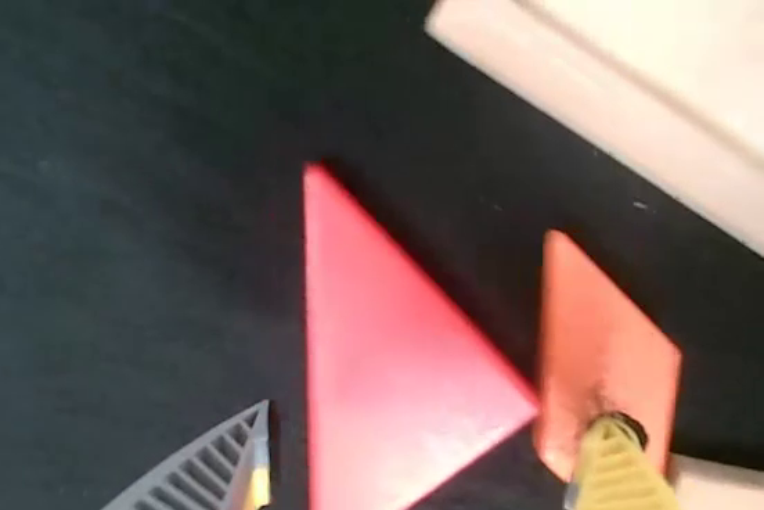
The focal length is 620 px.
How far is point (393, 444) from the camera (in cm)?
14.7
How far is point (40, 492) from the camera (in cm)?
17.1
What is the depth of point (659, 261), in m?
0.14
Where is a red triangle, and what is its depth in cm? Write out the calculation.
Location: (414, 395)
Edge pixels: (308, 367), (506, 364)
Size in the image = √((506 − 308)² + (367 − 364)²) = 198 px
Actual size ≈ 4.5 cm
Depth = focal length × actual size / size in the image = 620 × 4.5 / 198 = 14.1 cm
